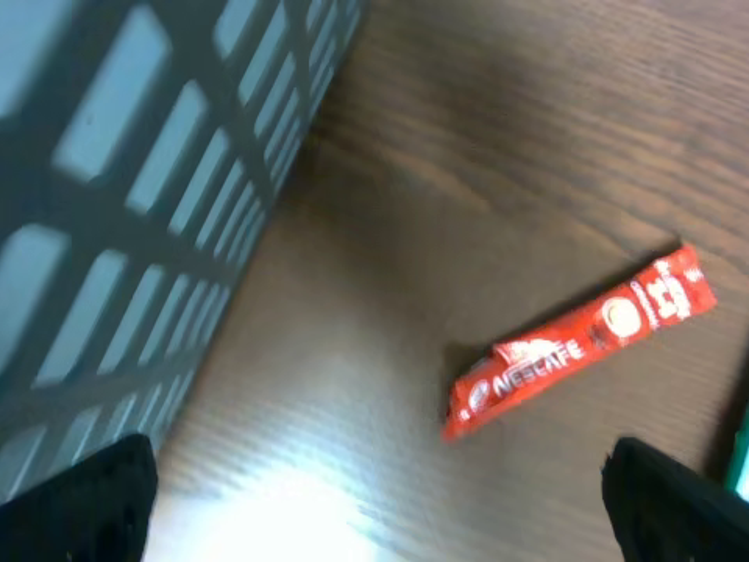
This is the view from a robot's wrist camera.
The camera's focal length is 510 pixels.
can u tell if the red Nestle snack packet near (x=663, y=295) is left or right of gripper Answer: right
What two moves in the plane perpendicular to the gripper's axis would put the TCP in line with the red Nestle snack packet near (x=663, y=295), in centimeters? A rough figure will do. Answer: 14cm to the right and 4cm down
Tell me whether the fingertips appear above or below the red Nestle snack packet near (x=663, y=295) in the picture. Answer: below
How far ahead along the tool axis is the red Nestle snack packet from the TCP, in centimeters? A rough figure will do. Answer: 15cm
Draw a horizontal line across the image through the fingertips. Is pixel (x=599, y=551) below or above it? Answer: below
